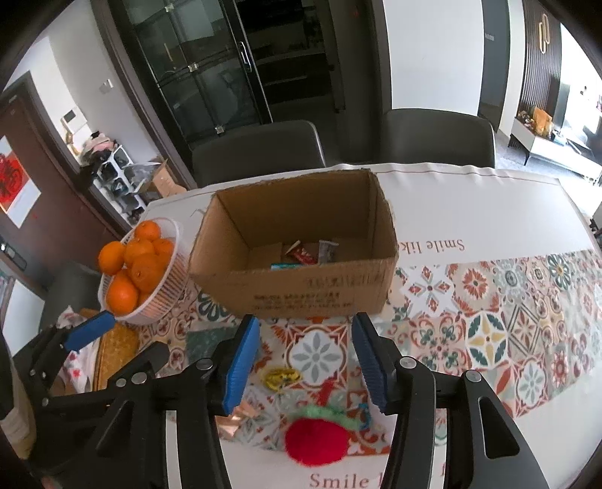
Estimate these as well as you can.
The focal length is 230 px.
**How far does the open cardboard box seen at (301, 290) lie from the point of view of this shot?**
0.255 meters.

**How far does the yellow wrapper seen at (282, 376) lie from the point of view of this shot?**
0.283 meters.

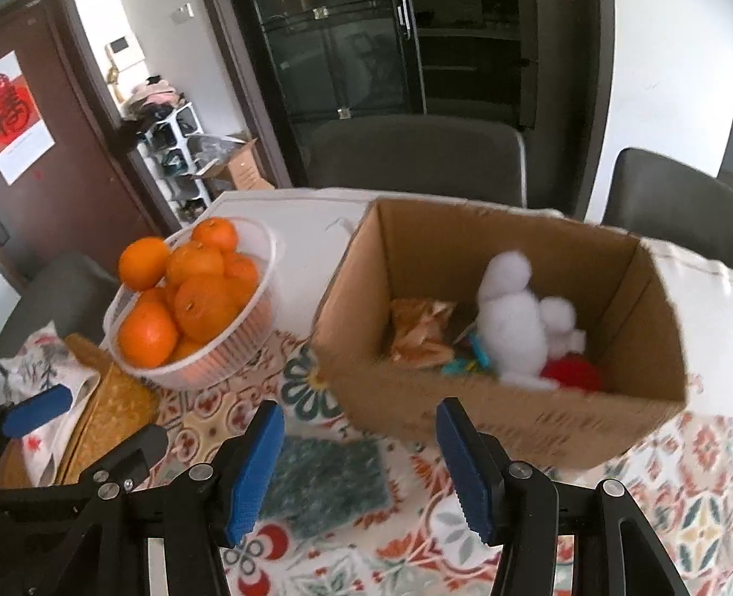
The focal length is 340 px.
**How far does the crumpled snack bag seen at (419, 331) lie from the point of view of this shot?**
0.298 meters.

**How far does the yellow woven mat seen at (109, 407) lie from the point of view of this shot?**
0.272 meters.

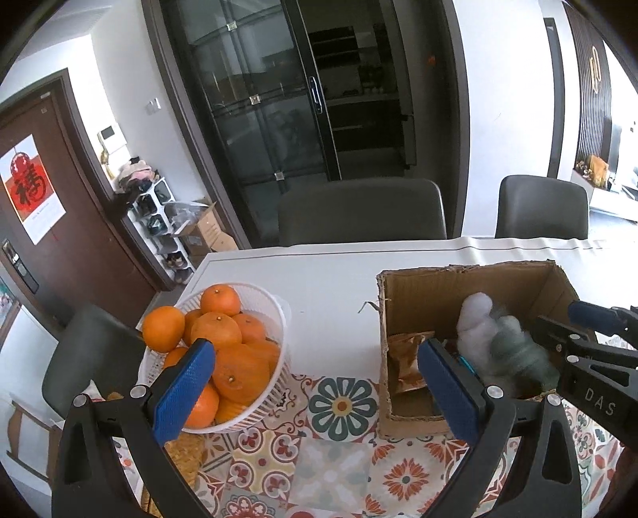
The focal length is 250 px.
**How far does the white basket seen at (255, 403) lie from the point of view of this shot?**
0.244 meters.

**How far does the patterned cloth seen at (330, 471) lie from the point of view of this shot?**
0.228 meters.

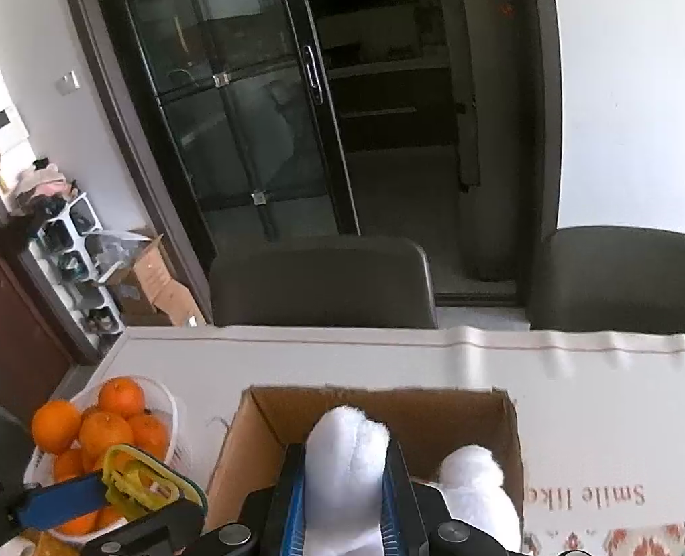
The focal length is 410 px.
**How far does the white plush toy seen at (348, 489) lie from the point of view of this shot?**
0.100 meters.

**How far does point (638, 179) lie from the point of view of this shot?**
1.093 meters.

